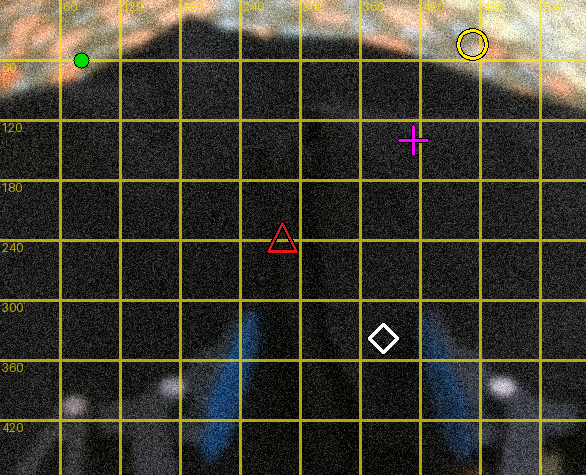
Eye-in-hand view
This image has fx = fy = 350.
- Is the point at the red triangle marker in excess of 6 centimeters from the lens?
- Yep.
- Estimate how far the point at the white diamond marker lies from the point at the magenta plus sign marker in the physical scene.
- roughly 7.8 centimeters
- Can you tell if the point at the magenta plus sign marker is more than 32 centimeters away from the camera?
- Nope.
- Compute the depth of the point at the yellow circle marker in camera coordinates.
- Approximately 24.9 centimeters.
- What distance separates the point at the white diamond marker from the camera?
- I'd say 11.0 centimeters.
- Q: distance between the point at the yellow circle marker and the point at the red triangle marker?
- Somewhere around 26.4 centimeters.
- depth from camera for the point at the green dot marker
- It's about 21.2 centimeters away.
